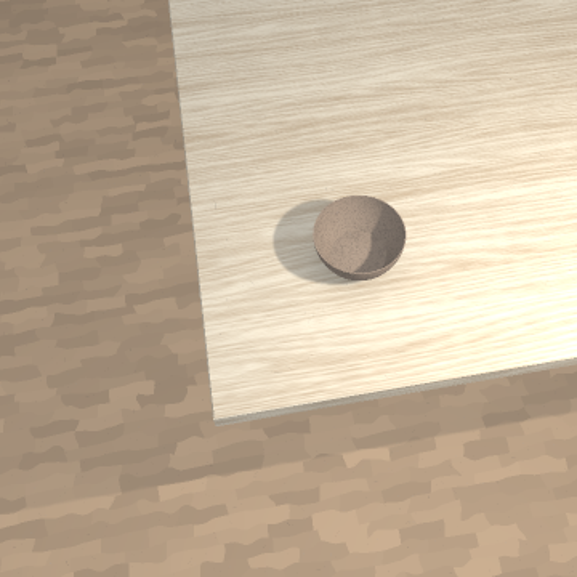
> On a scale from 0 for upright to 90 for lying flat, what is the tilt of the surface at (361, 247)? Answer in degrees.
90
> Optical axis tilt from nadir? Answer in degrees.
29
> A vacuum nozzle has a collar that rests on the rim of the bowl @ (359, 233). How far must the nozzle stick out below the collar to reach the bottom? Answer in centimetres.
5.1
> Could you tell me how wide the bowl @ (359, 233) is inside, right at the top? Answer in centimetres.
11.5
